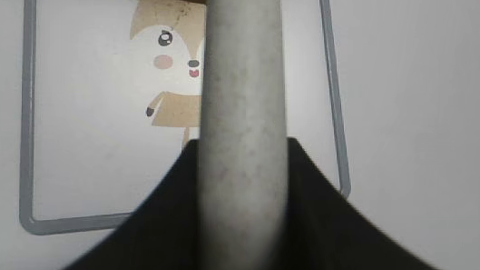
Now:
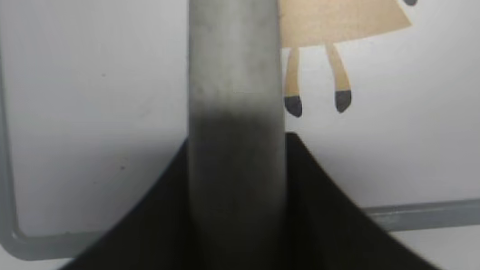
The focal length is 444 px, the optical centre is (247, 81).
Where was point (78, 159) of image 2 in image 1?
[73, 176]
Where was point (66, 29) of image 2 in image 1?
[75, 110]
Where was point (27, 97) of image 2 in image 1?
[48, 143]
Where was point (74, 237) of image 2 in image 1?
[66, 218]
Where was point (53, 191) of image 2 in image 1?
[56, 193]
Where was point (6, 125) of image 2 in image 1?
[34, 158]
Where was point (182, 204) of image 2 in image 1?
on the gripper
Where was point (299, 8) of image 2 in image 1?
[191, 108]
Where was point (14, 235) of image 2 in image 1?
[28, 219]
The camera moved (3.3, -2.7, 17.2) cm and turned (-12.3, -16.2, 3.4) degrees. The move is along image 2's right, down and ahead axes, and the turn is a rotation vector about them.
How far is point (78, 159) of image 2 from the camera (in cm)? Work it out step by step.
Same point in image 1: (73, 176)
Lens distortion: small
Without the rotation = (73, 176) rotated by (12.3, 16.2, -3.4) degrees = (212, 82)
Shift in x = 212 - 78 = 134 px
Pixels from centre = 212 - 247 = -35 px
Depth = (focal length · move right - pixels from centre · move ahead) / shift = (444 · 3.3 - (-35) · 17.2) / 134 = (1465.2 - (-602)) / 134 = 2067.2 / 134 = 15.4 cm
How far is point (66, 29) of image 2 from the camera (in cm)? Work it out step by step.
Same point in image 1: (75, 110)
Lens distortion: small
Without the rotation = (75, 110) rotated by (12.3, 16.2, -3.4) degrees = (207, 21)
Shift in x = 207 - 66 = 141 px
Pixels from centre = 207 - 247 = -40 px
Depth = (focal length · move right - pixels from centre · move ahead) / shift = (444 · 3.3 - (-40) · 17.2) / 141 = (1465.2 - (-688)) / 141 = 2153.2 / 141 = 15.3 cm
